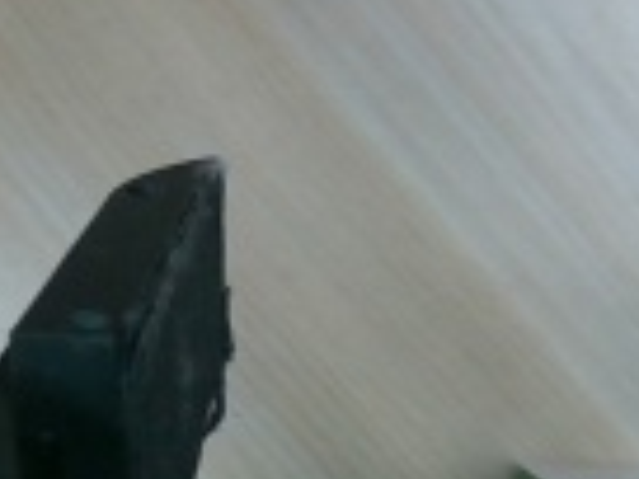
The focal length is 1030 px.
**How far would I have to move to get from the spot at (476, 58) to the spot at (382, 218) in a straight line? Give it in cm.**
3.5cm

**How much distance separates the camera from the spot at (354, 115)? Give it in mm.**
186mm

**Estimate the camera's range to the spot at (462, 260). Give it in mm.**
185mm

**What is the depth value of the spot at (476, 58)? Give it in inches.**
7.4in

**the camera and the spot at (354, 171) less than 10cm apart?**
no

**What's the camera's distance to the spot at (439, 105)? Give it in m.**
0.186m

